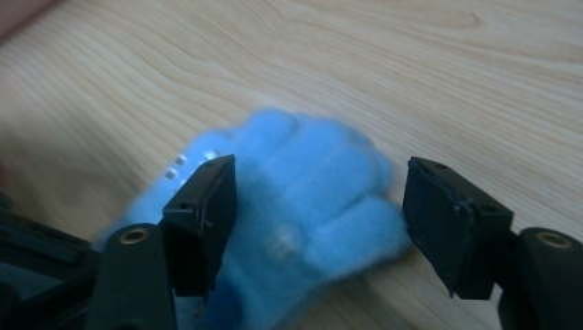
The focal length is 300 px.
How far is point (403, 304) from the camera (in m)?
0.10
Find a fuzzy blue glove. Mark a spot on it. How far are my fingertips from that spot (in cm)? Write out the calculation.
Where the fingertips would meet: pixel (314, 187), depth: about 11.2 cm
Fuzzy blue glove: pixel (318, 228), depth: about 10.2 cm
Forward = object depth - fingertip depth = 10.2 - 11.2 = -1.0 cm
Right of the fingertips: about 0.0 cm
Down from the fingertips: about 1.3 cm
Total distance = sqrt(forward^2 + right^2 + down^2) = sqrt((-1.0)^2 + 0.0^2 + 1.3^2) = 1.6 cm
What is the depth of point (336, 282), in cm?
10.5
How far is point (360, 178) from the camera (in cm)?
10.7
